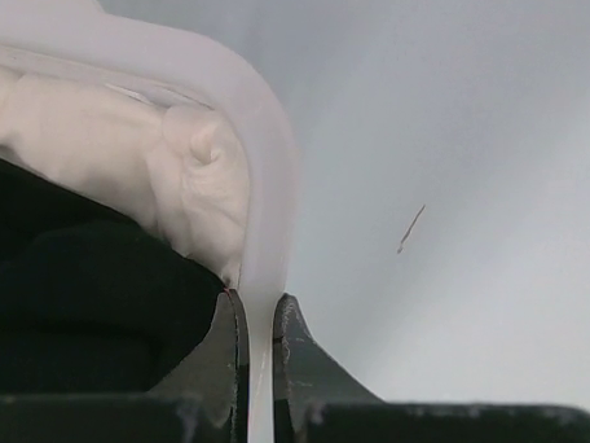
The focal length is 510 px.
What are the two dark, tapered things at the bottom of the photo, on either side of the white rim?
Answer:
They are the fingers of the gripper.
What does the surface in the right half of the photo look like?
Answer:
It is a plain, smooth, pale grey-blue surface.
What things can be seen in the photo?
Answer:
A gripper, a white-rimmed container with a cream cloth lining, some black material inside it, and a thin brown mark or strand are in view.
Using depth, how far is the point seen at x=7, y=281 from the basket seen at x=263, y=152? A rough figure will do.
Answer:
~5 inches
Depth reading at the point seen at x=7, y=281? A rough figure will do.
Answer:
~7 inches
For this image, determine the depth of the basket seen at x=263, y=152. A rough figure will do.
Answer:
~5 inches
